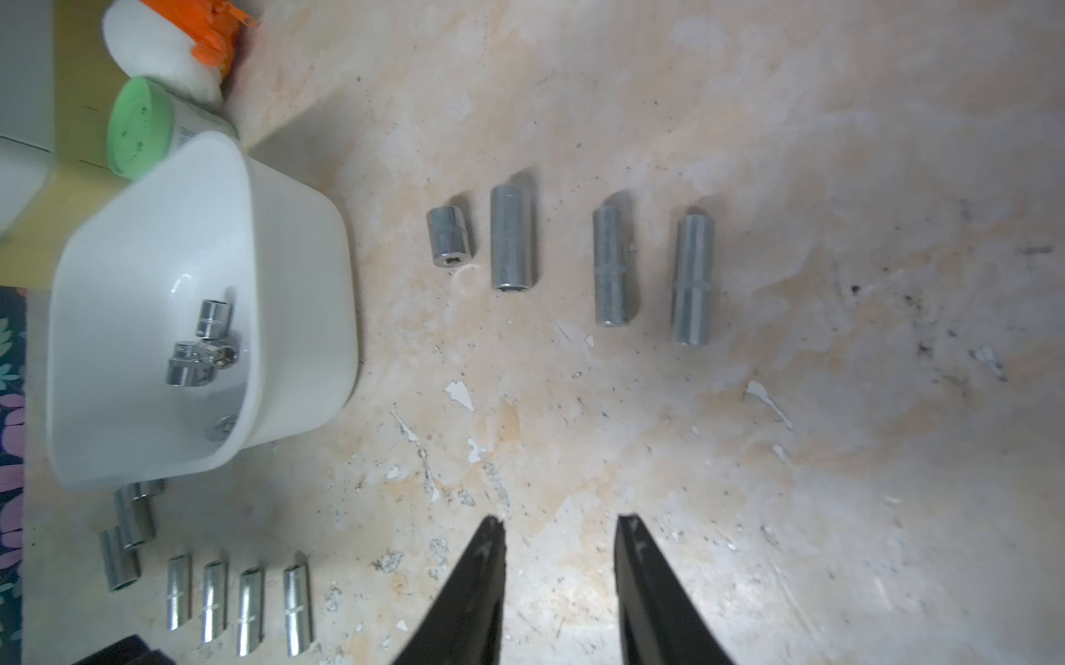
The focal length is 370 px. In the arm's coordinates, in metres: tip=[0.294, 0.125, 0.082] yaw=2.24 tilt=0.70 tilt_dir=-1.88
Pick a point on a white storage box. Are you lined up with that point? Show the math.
White storage box: pixel (310, 322)
Where the gripper would land if lowered straight down: (621, 467)
Gap right in the picture ≈ -0.154 m
Gap up in the picture ≈ 0.060 m
Picture right, in the arm's axes = (cos(yaw), sin(yaw)) = (cos(2.24), sin(2.24)) = (-0.620, 0.784)
Picture up, in the arm's axes = (-sin(yaw), cos(yaw)) = (-0.784, -0.620)
Move = gap right × picture right + gap up × picture up = -0.154 × (-0.620, 0.784) + 0.060 × (-0.784, -0.620) = (0.048, -0.158) m
New position = tip + move = (0.294, 0.125) + (0.048, -0.158) = (0.342, -0.033) m
Length of the move = √(0.048² + (-0.158)²) = 0.165 m
Lined up (within 0.02 m)? 0.165 ≥ 0.02, so no
